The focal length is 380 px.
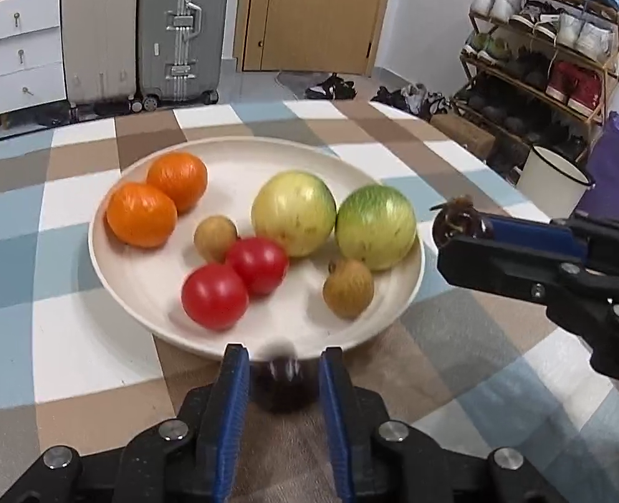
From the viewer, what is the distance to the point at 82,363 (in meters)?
0.17

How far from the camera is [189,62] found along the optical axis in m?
1.47

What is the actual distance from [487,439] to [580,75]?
62.56 inches

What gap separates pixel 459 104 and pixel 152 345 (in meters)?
1.88

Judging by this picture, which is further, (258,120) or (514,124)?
(514,124)

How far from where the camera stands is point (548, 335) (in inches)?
9.90

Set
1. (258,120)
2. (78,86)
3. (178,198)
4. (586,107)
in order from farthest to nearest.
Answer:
1. (78,86)
2. (586,107)
3. (258,120)
4. (178,198)

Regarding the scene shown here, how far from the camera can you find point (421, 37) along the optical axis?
6.901 feet

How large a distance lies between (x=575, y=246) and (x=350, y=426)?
13.9 cm

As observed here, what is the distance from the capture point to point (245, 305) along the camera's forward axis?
19.6 centimetres

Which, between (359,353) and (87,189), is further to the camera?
(87,189)

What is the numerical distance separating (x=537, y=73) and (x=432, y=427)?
1718 millimetres

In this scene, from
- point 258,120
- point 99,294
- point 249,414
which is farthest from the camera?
point 258,120

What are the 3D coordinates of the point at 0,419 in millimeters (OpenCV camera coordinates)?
(-155, 85, 133)

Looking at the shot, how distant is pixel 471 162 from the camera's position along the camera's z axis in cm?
46.5

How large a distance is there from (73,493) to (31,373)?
149 mm

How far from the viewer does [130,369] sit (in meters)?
0.18

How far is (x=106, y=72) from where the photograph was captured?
134.9cm

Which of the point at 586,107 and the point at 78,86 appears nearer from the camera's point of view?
the point at 586,107

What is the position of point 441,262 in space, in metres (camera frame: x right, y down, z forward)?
(0.055, 0.004, 0.154)

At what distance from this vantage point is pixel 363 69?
2.46 metres

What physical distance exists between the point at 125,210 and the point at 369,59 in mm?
2623

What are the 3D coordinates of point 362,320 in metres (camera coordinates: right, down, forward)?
(0.031, 0.040, 0.222)
